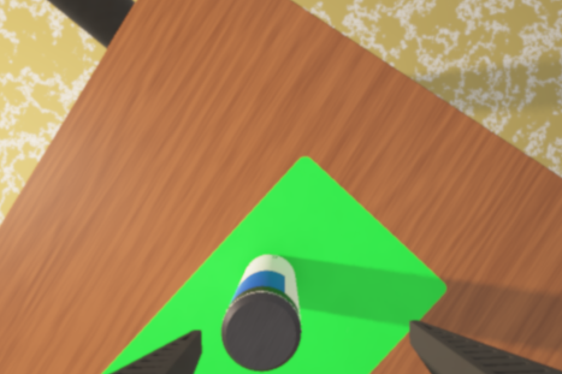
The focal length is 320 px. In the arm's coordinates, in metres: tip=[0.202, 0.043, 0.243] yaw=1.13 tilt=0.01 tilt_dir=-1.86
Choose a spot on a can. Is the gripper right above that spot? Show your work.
Can: at (264, 316)
Where the gripper would land: (294, 257)
Error right in the image ~ -0.024 m
Error up in the image ~ -0.009 m
Image right, in the arm's axes = (cos(yaw), sin(yaw)) = (cos(1.13), sin(1.13)) = (0.427, 0.904)
Image up, in the arm's axes = (-sin(yaw), cos(yaw)) = (-0.904, 0.427)
Move = error right * image right + error up * image up = -0.024 * (0.427, 0.904) + (-0.009) * (-0.904, 0.427) = (-0.002, -0.026) m
New position = tip + move = (0.202, 0.043) + (-0.002, -0.026) = (0.200, 0.017) m
Distance to move = sqrt((-0.002)**2 + (-0.026)**2) = 0.026 m
Lined up (within 0.02 m)? 0.026 >= 0.02, so no
